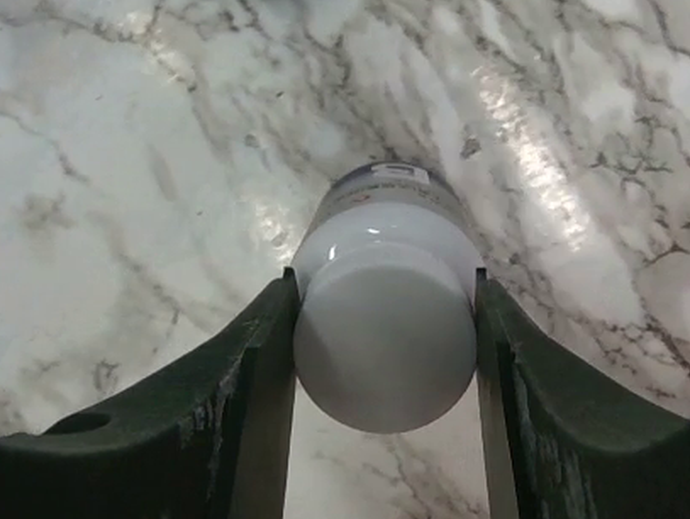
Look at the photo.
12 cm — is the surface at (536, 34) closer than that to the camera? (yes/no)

no

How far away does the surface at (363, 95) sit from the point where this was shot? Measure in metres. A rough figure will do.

0.21 m

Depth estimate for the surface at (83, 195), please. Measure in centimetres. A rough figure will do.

23 cm

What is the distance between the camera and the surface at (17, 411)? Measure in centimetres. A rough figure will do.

26 cm

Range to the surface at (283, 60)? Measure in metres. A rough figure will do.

0.21 m

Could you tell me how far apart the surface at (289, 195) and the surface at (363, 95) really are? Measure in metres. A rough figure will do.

0.04 m

